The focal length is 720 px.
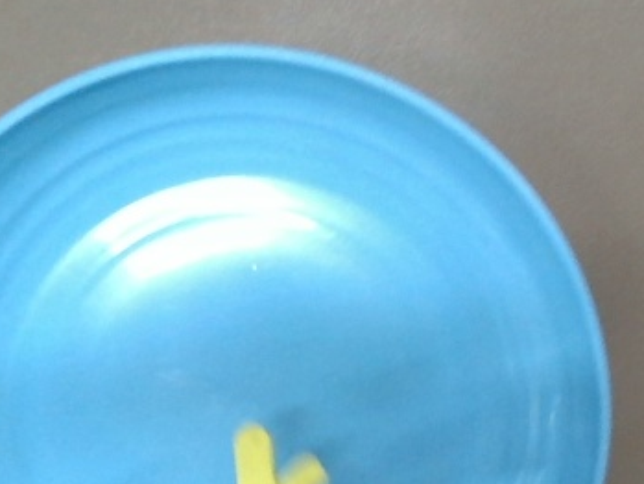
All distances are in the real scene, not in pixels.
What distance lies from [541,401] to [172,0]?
0.154m

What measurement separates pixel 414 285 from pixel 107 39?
111 mm

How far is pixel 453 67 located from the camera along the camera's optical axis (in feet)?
0.698

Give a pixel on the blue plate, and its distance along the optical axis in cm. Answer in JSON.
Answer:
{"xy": [19, 326], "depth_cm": 19.9}

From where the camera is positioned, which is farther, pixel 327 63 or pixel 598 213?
pixel 598 213

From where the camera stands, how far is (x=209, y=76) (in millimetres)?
191

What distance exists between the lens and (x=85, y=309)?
20.1 cm

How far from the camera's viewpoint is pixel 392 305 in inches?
8.05

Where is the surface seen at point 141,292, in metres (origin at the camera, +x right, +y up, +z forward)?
(-0.051, -0.015, 0.202)

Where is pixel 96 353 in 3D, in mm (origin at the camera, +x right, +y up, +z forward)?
(-64, -32, 201)

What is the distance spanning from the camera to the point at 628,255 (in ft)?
0.707

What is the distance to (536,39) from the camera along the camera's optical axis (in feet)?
0.702

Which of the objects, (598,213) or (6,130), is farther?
(598,213)

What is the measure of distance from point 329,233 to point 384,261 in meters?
0.018

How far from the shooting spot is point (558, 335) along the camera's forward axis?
7.65 inches

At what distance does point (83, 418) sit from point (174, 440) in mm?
26

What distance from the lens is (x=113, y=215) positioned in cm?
20.1
